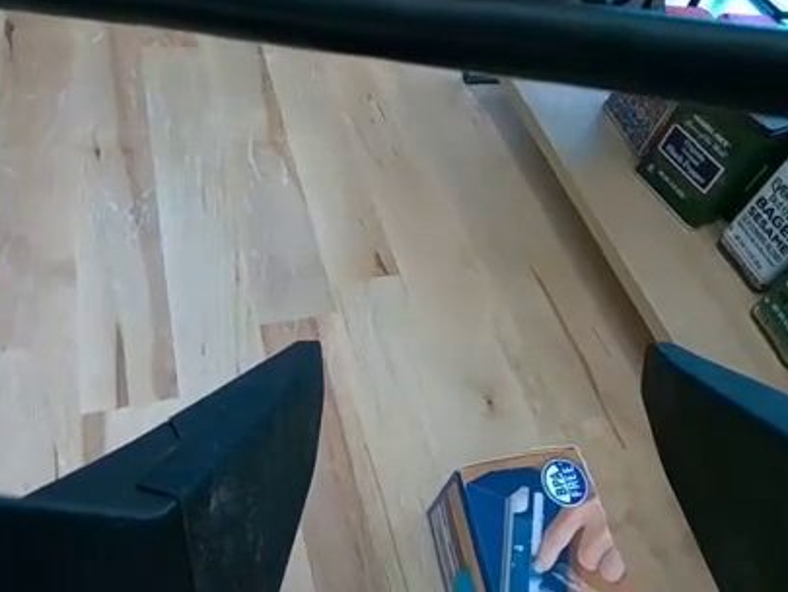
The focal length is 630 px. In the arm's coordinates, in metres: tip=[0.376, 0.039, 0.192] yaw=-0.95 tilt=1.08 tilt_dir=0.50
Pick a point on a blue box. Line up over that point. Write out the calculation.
Blue box: pixel (530, 526)
Spot straight below the gripper: below the image
Offset right in the image ≈ 0.062 m
Offset up in the image ≈ 0.023 m
Image right, in the arm's axes = (cos(yaw), sin(yaw)) = (cos(-0.95), sin(-0.95)) = (0.582, -0.813)
Image up, in the arm's axes = (-sin(yaw), cos(yaw)) = (0.813, 0.582)
Move = offset right × image right + offset up × image up = 0.062 × (0.582, -0.813) + 0.023 × (0.813, 0.582) = (0.055, -0.037) m
Goal = tip + move = (0.376, 0.039) + (0.055, -0.037) = (0.431, 0.002) m
Distance to move = √(0.055² + (-0.037)²) = 0.066 m
Lined up before the move (within 0.02 m)? 0.066 ≥ 0.02, so no
